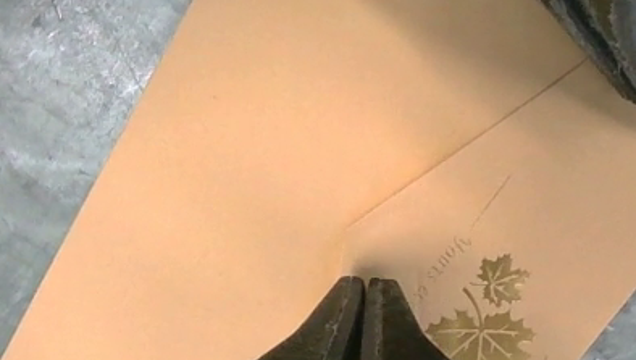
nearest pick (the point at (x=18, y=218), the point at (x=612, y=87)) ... the point at (x=612, y=87)
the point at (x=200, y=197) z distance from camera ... 6 inches
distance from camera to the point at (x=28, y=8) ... 6 inches
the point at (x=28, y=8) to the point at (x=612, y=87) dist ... 5 inches
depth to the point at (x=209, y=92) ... 6 inches
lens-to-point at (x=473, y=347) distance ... 6 inches
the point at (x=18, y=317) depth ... 7 inches
